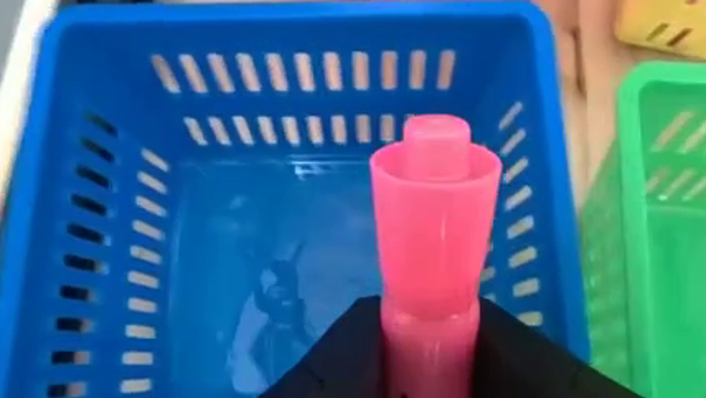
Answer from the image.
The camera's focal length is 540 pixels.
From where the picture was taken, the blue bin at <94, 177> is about 13.2 cm away.
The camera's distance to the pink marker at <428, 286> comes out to 7.9 cm.
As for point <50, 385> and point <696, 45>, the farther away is point <696, 45>.
